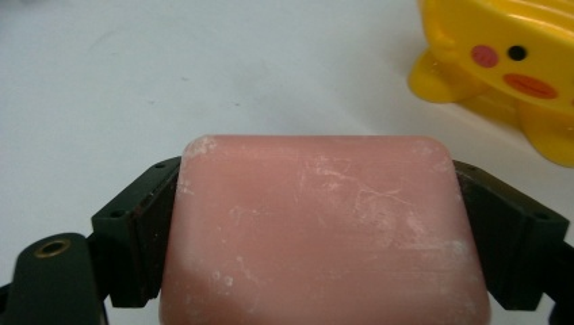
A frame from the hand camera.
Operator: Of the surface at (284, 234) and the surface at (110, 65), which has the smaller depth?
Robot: surface at (284, 234)
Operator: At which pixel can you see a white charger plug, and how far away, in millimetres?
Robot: no white charger plug in this image
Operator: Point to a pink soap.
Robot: (325, 224)
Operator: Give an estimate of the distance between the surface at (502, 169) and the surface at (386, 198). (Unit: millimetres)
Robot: 93
